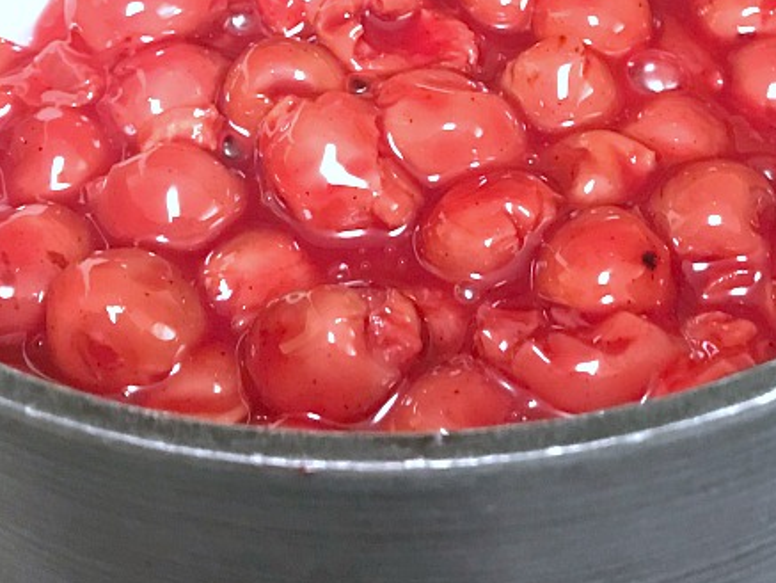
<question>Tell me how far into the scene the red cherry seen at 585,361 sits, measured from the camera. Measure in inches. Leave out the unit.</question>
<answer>11.3</answer>
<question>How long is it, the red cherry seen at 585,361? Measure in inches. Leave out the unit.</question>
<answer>0.9</answer>
